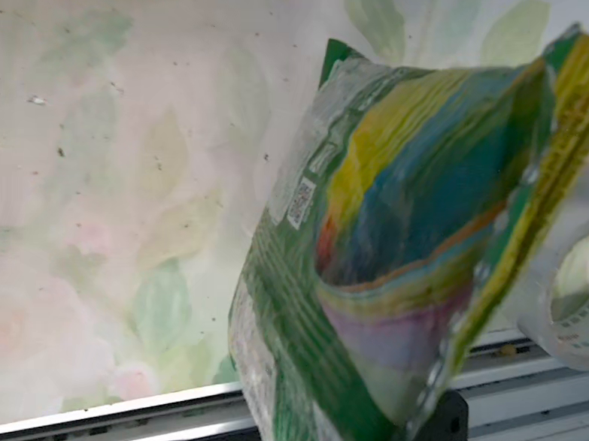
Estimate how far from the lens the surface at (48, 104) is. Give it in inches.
9.6 in.
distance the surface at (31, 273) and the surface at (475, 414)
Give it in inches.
10.7 in.
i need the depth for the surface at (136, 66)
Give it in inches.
9.7 in.
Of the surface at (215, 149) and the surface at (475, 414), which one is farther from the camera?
The surface at (475, 414).
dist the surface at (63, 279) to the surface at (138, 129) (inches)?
3.1 in.
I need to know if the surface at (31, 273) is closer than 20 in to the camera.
Yes.
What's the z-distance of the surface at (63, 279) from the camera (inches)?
10.5 in.
